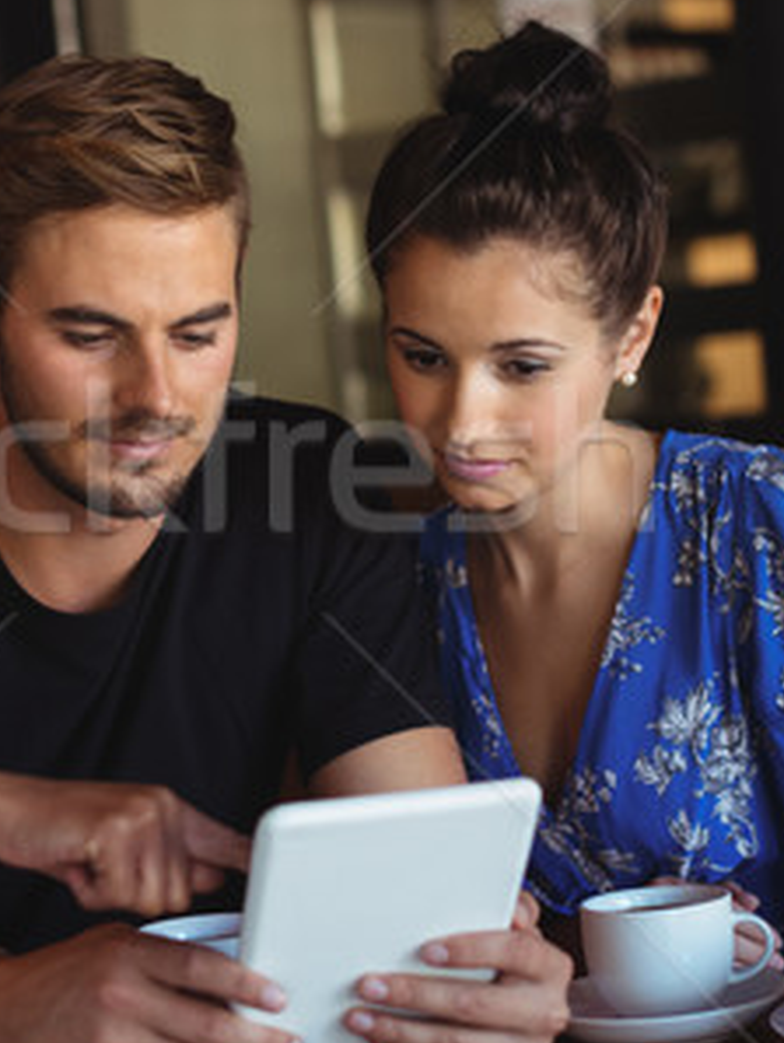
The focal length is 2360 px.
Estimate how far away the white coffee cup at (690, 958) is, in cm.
154.9
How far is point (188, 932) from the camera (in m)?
1.509
